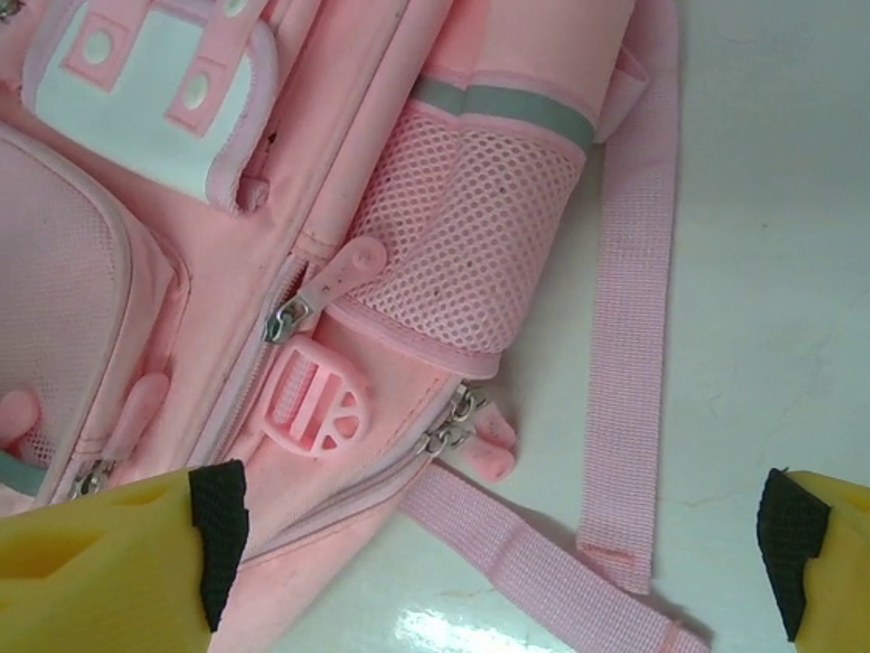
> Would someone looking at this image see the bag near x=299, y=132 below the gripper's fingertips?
No
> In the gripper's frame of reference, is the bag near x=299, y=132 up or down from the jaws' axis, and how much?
Up by 26 millimeters
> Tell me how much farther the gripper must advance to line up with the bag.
131 millimeters
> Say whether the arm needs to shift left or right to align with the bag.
Left
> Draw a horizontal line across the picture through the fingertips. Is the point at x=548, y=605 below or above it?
Below
